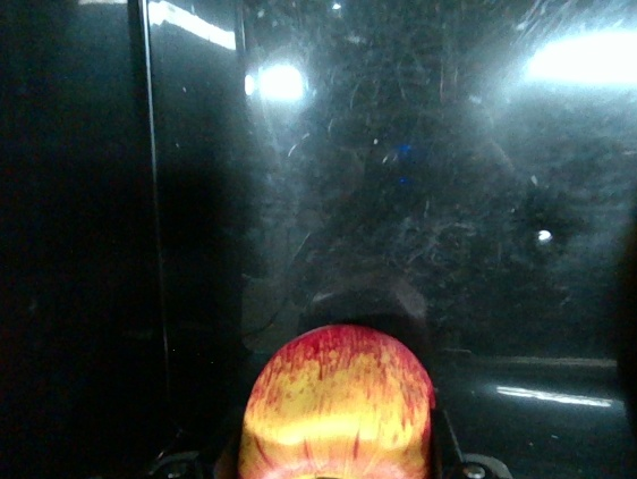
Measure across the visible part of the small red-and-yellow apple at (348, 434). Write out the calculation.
Physical span ≈ 5.7 cm
Edges: (243, 434), (431, 434)
Apparent span = 431 − 243 = 188 px
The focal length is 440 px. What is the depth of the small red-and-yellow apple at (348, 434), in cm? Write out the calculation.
Depth = focal length × physical span / apparent span = 440 × 5.7 / 188 = 13.3 cm
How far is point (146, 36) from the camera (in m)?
0.153
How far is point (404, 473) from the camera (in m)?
0.126
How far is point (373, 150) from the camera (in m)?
0.157
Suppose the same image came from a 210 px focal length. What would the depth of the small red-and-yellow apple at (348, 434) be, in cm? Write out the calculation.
Depth = focal length × physical span / apparent span = 210 × 5.7 / 188 = 6.4 cm
